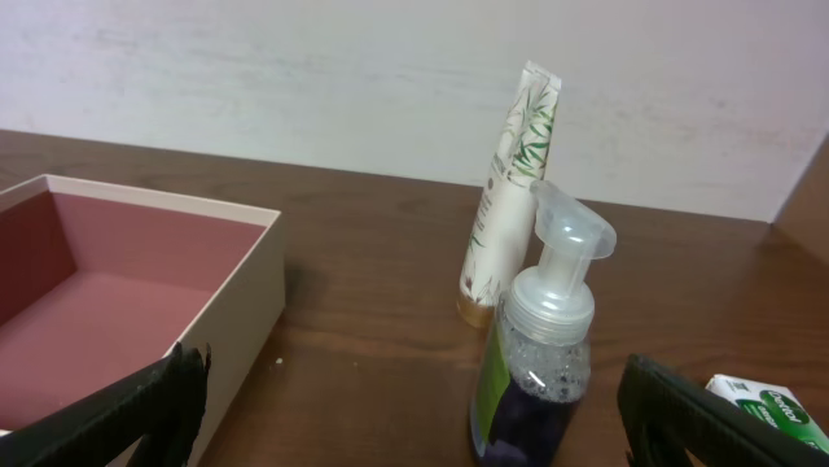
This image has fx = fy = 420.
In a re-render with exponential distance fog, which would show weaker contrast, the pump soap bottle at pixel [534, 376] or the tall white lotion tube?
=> The tall white lotion tube
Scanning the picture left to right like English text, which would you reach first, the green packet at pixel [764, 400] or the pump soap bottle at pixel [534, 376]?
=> The pump soap bottle
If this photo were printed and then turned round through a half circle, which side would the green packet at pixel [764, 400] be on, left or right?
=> Left
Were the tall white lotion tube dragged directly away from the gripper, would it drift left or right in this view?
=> Right
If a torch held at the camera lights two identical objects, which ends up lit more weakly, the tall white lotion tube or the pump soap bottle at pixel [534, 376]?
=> The tall white lotion tube
